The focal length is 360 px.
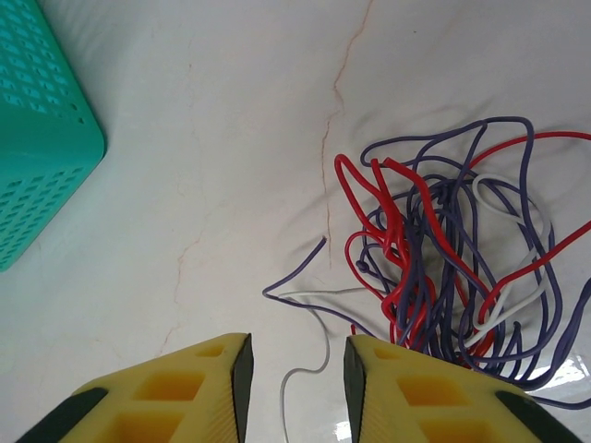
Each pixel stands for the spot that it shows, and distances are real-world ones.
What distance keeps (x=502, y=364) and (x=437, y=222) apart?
0.063 metres

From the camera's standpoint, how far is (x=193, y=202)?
0.219 m

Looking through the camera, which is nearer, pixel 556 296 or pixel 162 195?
pixel 556 296

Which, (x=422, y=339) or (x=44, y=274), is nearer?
(x=422, y=339)

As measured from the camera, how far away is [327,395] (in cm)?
19.2

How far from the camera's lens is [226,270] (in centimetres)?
21.3

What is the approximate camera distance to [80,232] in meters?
0.275

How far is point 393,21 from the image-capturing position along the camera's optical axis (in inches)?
6.05

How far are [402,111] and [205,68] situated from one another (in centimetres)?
11.3

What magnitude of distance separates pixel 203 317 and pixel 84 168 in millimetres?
128

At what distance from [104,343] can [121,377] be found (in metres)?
0.249

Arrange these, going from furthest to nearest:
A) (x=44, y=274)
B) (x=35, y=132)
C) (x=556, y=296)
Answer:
(x=44, y=274)
(x=35, y=132)
(x=556, y=296)

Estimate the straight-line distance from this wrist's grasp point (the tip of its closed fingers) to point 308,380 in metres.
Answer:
0.115

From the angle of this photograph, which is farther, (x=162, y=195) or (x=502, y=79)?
(x=162, y=195)

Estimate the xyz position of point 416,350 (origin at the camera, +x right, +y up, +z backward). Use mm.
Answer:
(49, -52, -145)

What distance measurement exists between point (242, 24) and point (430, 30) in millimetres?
96

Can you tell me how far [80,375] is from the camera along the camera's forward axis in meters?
0.300

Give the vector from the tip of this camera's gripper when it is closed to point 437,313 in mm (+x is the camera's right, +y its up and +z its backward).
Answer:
(57, -4, -53)

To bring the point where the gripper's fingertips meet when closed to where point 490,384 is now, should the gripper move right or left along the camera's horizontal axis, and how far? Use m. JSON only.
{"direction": "right", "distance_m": 0.035}

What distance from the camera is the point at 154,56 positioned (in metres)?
0.219

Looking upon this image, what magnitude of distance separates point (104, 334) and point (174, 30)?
223 mm

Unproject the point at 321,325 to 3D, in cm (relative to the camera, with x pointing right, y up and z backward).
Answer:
(1.5, -5.4, -18.8)

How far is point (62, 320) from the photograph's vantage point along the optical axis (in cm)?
30.3

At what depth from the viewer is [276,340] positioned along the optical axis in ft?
0.666

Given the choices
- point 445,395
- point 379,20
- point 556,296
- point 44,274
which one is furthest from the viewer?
point 44,274

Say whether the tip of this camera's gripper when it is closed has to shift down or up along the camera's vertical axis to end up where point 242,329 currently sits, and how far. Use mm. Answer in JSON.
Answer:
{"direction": "down", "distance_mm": 30}

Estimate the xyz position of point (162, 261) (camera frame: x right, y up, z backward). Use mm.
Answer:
(-86, -26, -237)
